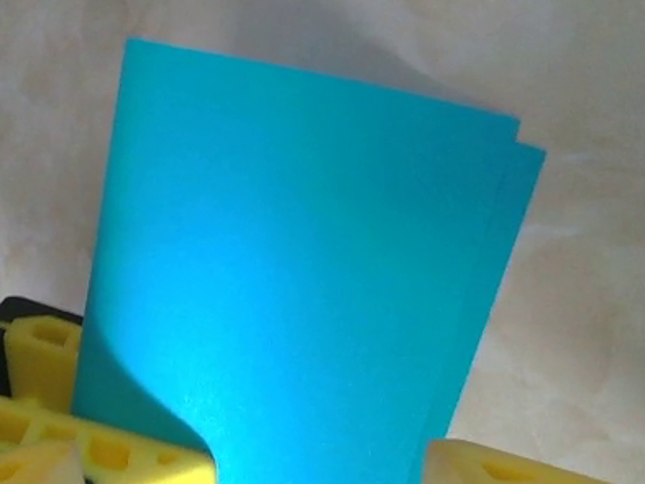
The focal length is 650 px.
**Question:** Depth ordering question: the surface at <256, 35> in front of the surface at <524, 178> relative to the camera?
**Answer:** No.

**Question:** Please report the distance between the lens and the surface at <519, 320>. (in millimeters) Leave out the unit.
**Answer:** 123

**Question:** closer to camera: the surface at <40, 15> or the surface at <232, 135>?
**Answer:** surface at <232, 135>

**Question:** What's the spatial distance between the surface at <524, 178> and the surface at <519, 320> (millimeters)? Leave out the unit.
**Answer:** 26

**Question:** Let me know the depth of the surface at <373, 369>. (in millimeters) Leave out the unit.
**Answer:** 134

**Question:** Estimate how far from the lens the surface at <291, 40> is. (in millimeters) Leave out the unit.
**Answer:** 152

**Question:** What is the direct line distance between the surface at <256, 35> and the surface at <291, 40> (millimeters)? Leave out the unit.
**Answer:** 12

